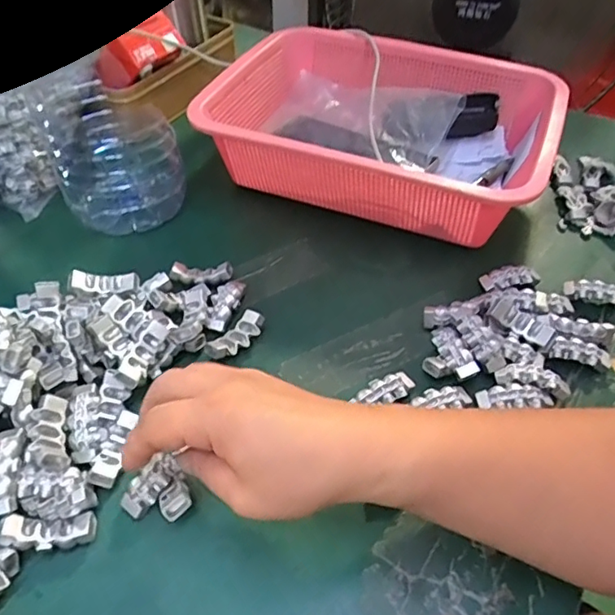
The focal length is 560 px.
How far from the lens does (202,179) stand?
0.547 meters

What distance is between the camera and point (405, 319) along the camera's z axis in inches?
16.64

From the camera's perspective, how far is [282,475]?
25.6 cm

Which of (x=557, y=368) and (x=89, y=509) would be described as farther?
(x=557, y=368)

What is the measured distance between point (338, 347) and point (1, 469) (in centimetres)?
22.1

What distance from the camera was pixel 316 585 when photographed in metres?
0.303

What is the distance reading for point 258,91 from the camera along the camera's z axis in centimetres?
55.7

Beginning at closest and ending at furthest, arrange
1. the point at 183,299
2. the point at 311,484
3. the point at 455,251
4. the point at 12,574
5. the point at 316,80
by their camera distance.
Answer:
the point at 311,484 < the point at 12,574 < the point at 183,299 < the point at 455,251 < the point at 316,80

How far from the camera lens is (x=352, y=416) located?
0.270 meters

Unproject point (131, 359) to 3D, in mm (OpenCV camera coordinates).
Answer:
(-114, 34, 365)

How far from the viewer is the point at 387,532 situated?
318 mm

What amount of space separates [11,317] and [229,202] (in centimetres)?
22.4

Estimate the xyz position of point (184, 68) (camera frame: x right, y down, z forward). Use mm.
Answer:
(-131, -254, 591)

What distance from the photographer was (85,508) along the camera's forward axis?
1.047 ft

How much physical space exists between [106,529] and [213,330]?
149mm

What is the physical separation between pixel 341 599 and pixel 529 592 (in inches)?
3.95

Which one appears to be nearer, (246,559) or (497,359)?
(246,559)

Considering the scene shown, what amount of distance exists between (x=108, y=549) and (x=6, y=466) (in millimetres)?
73

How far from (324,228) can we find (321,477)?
0.277 meters

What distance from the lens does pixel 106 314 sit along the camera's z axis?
38.5cm

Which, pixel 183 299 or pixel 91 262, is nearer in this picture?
pixel 183 299

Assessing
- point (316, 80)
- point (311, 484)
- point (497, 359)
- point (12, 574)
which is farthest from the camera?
point (316, 80)

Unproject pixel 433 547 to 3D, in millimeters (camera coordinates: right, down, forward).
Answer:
(70, 133, 311)
